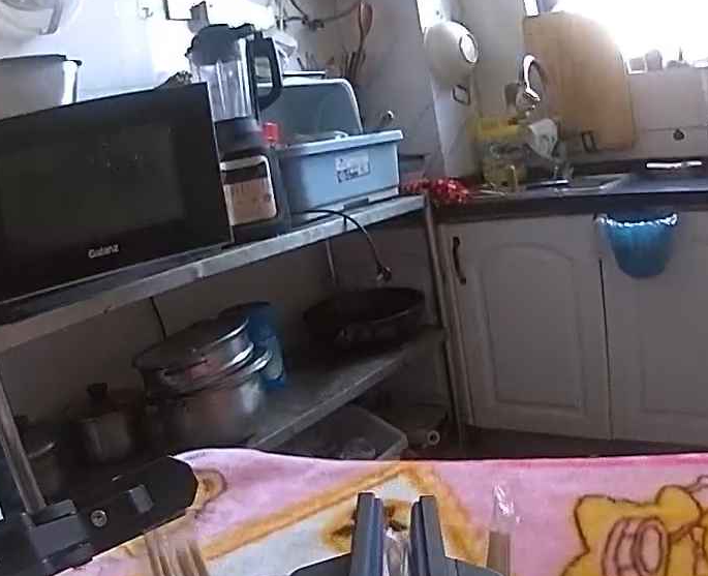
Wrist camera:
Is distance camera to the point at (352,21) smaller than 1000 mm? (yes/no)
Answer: no
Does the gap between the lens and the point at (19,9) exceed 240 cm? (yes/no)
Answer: no
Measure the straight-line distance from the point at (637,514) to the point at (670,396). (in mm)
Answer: 1069 mm
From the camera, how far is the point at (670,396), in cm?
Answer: 140.6 cm.
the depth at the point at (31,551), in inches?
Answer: Close to 5.4 in.
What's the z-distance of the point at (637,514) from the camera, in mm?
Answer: That's 482 mm.
